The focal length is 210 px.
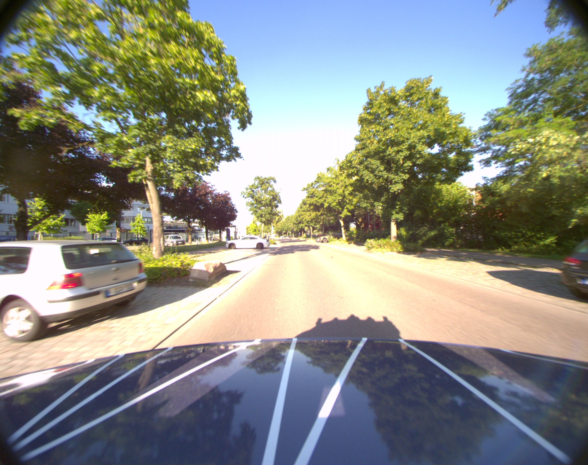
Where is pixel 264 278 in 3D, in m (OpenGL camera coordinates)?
(-1.17, -1.70, -7.96)

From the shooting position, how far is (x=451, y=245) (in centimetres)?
1856

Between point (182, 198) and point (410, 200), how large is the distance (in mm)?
26322

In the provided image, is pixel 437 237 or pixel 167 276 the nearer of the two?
pixel 167 276

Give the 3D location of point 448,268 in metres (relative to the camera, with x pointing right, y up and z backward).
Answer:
(7.02, -1.56, -9.45)

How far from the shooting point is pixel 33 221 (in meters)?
12.3

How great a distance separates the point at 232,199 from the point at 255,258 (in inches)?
1269

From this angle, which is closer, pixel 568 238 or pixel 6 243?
pixel 568 238

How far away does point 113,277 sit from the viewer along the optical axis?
12.1ft

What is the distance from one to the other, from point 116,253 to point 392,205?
16522 mm

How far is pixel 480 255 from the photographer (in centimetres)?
1347

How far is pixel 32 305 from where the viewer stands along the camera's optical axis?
2830 mm

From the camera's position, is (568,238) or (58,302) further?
(568,238)

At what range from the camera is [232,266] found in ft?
37.3

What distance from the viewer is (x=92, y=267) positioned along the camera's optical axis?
3625 mm

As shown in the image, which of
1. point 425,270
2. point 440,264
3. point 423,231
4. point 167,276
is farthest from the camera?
point 423,231

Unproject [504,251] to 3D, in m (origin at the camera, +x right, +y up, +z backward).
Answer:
(14.52, -1.17, -14.35)

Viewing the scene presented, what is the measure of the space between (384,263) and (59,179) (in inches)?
911

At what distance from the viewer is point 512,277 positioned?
7.48m

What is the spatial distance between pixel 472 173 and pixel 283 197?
90.6ft

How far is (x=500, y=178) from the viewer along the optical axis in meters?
18.1

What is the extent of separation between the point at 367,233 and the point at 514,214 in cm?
2177

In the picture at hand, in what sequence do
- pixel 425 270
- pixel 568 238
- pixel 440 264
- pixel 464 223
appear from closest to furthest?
pixel 425 270 → pixel 440 264 → pixel 568 238 → pixel 464 223
